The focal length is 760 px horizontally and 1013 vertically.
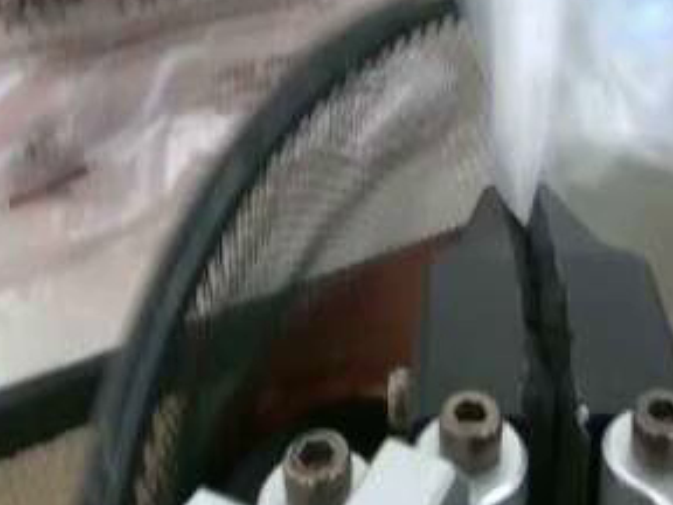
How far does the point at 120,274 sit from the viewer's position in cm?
54.5

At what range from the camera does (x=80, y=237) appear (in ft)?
1.379

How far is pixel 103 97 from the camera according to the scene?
1.322 feet

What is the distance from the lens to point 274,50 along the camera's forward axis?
44.4 cm

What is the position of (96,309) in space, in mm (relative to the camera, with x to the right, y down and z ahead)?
(-162, 30, 557)

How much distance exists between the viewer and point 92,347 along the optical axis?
0.573 m

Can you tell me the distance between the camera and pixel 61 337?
55.8 centimetres

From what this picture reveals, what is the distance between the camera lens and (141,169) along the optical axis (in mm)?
426

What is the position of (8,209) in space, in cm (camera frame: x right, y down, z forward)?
(-15.7, -1.6, 39.6)

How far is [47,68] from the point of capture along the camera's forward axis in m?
0.381

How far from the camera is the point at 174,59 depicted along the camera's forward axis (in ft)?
1.367

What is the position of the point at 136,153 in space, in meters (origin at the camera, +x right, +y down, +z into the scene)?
(-0.103, -0.039, 0.422)
